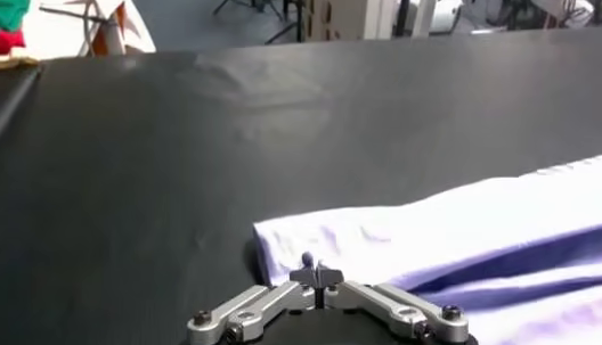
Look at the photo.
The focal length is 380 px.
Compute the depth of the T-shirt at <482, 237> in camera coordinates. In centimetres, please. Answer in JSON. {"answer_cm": 28.3}
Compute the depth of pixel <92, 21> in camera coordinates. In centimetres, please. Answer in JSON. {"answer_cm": 67.9}
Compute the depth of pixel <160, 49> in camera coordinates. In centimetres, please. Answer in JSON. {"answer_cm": 259.3}
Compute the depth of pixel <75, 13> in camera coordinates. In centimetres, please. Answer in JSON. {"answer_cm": 69.4}
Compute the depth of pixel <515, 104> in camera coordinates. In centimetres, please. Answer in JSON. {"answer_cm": 48.0}
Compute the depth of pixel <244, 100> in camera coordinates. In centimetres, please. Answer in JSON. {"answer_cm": 46.2}
